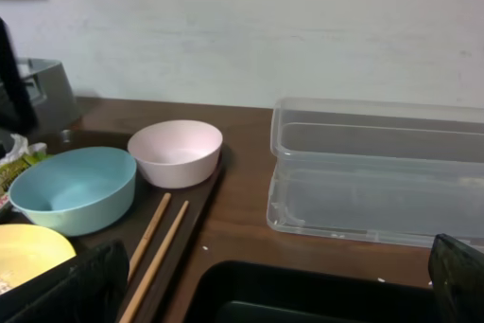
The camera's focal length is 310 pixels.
Centering the tool tip on the light blue bowl seen at 72,193 calls for a sideways translation of 10in to the left.
The black tray seen at 247,293 is located 7in from the end effector's fingertips.
The wooden chopstick seen at 147,278 sits 9in from the gripper's fingertips.
Counting only the direction the gripper points, the light blue bowl seen at 72,193 is ahead of the jaw tips by 9in.
